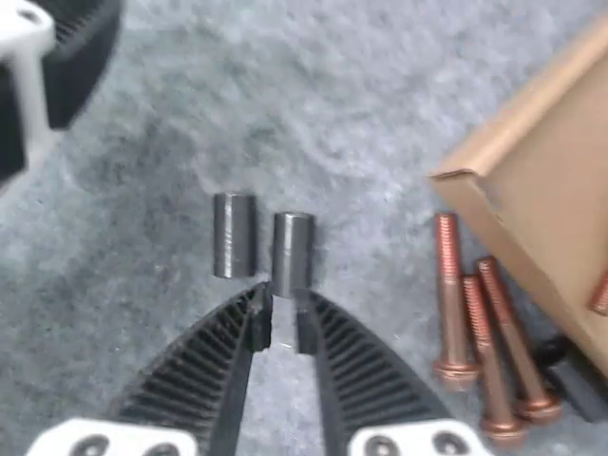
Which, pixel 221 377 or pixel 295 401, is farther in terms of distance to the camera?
pixel 295 401

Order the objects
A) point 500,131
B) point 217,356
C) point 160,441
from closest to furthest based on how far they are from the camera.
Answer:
1. point 160,441
2. point 217,356
3. point 500,131

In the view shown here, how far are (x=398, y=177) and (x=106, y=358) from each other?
0.152m

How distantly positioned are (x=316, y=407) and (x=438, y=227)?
9.8 cm

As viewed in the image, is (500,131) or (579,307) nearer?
(500,131)

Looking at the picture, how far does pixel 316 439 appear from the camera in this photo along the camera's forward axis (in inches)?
7.62

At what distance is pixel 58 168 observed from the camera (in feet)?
0.605

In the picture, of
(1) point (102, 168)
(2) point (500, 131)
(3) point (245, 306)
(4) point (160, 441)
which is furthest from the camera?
(1) point (102, 168)

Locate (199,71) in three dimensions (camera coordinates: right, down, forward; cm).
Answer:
(-4.9, -6.8, 18.7)

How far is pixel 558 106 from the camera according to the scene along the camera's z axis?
20.1 cm

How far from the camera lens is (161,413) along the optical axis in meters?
0.081

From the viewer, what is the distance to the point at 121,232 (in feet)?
0.612

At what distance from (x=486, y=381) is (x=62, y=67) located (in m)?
0.197

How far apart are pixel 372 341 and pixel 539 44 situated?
0.175 meters

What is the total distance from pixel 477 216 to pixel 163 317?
5.53 inches

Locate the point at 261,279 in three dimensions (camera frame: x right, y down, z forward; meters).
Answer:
(-0.023, 0.023, 0.191)

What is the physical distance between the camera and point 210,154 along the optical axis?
0.188 metres

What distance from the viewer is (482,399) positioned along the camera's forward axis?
19.3 centimetres

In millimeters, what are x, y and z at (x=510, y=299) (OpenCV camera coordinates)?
(90, 32, 196)

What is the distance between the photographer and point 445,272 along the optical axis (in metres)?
0.194

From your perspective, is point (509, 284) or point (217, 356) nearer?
point (217, 356)

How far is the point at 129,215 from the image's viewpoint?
7.34 inches

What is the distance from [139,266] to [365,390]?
0.133 meters
